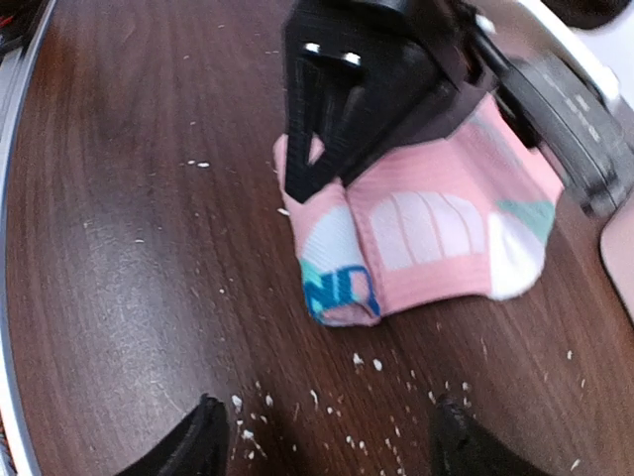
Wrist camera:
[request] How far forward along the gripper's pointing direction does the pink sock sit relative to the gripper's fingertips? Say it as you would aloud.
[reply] nine centimetres
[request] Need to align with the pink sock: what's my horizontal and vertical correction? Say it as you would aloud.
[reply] right by six centimetres and up by three centimetres
